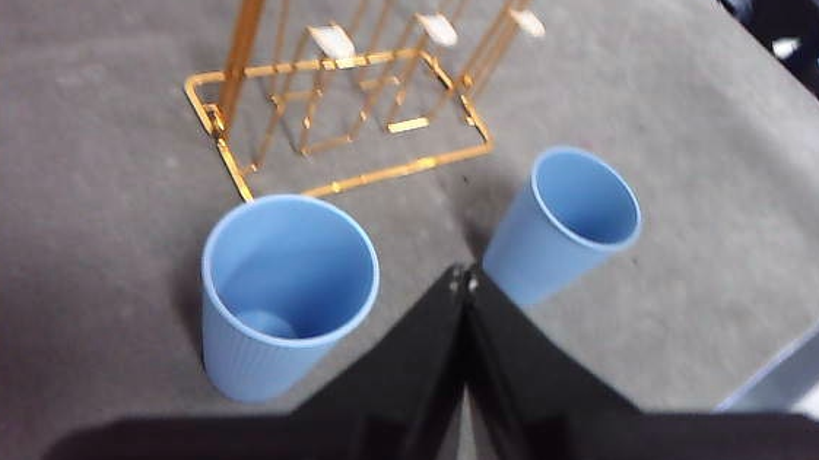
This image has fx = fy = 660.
* **fingertip advance needed to reach the pale blue ribbed cup @ (288,262):** 218 mm.
* **the pale blue ribbed cup @ (288,262) left-right relation to gripper:** Left.
